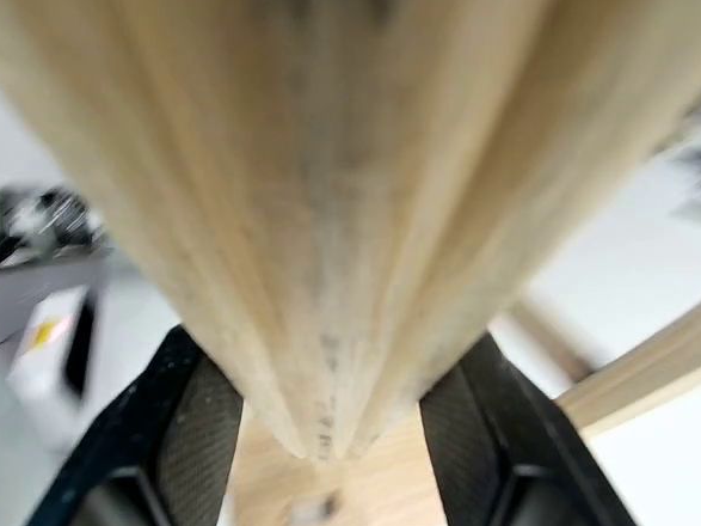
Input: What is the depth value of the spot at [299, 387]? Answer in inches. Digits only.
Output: 2.6
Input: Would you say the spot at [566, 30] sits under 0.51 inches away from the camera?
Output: No.
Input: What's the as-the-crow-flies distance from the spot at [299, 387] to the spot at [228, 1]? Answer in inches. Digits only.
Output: 2.3
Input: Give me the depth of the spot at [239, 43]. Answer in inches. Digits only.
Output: 1.2
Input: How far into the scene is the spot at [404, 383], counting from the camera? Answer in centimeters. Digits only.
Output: 6.9
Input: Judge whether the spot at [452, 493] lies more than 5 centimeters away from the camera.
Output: Yes.
